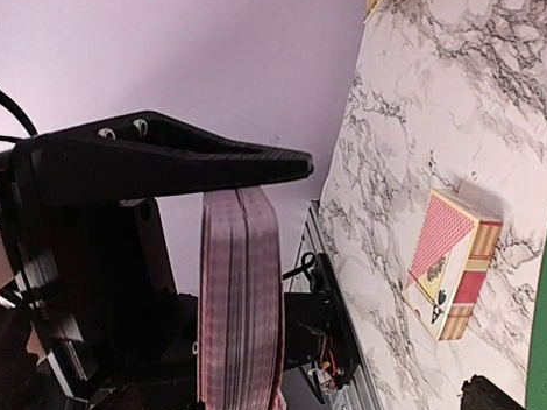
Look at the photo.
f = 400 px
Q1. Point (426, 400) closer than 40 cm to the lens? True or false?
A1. True.

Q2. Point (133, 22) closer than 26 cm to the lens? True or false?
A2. False.

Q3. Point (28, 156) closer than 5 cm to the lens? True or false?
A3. False.

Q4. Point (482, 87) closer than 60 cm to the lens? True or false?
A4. True.

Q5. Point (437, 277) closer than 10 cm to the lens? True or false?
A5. False.

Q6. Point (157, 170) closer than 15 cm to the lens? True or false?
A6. True.

